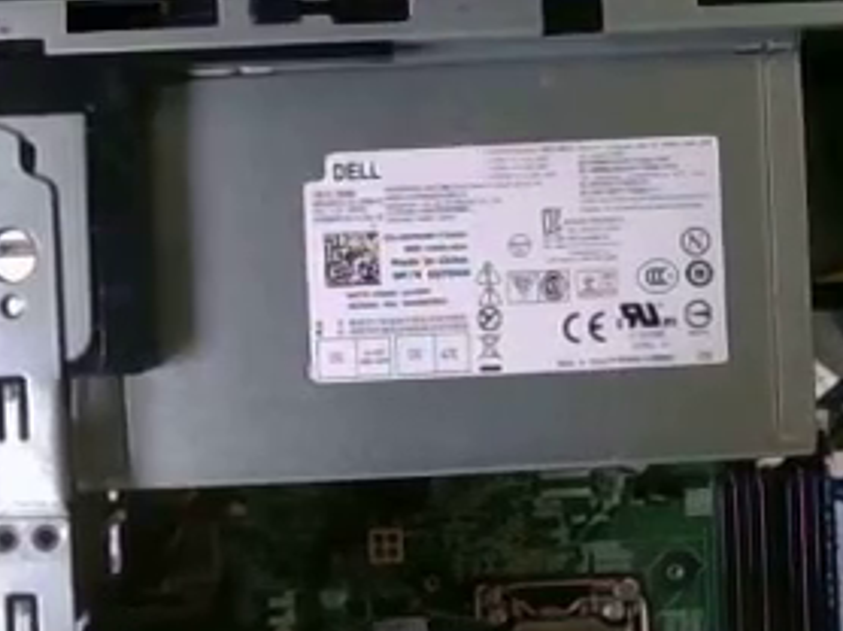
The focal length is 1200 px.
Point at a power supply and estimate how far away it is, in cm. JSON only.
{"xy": [453, 301], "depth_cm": 22.3}
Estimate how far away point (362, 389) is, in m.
0.224
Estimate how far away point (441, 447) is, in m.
0.224
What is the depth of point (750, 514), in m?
0.362
